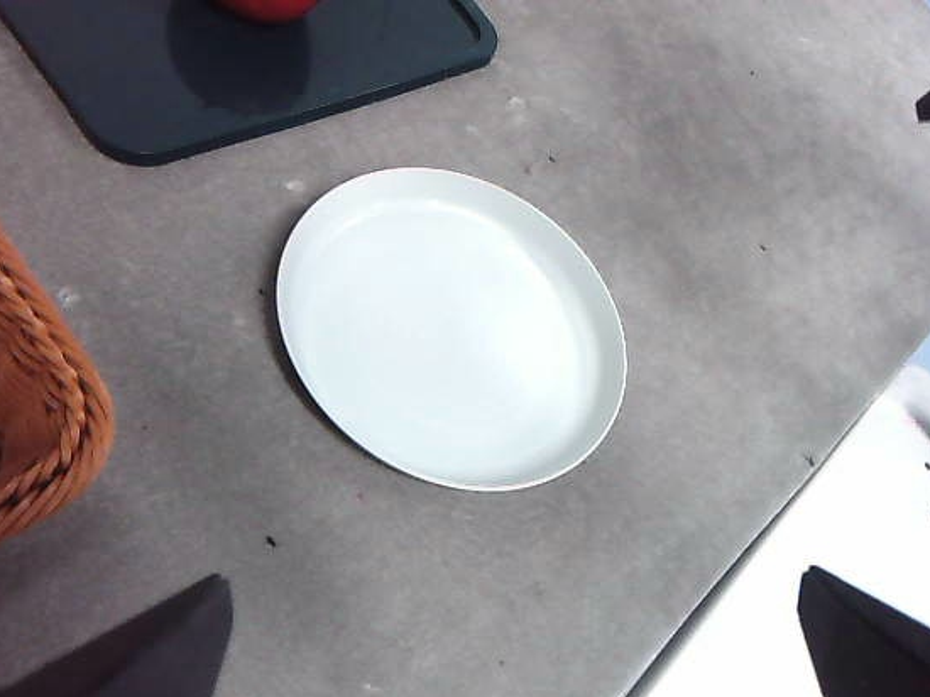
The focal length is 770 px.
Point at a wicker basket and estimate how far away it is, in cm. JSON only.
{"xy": [38, 401], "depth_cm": 26.2}
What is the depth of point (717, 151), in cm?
57.5
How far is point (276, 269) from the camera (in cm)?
37.8
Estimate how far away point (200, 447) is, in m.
0.33
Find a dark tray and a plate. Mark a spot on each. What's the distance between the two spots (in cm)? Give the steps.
Dark tray: pixel (164, 80), depth ≈ 39.1 cm
Plate: pixel (450, 329), depth ≈ 40.3 cm
Gap across the image ≈ 19.0 cm
Depth gap = 40.3 − 39.1 = 1.2 cm
Total distance = √(gap across the image² + depth gap²) = √(19.0² + 1.2²) = 19.0 cm
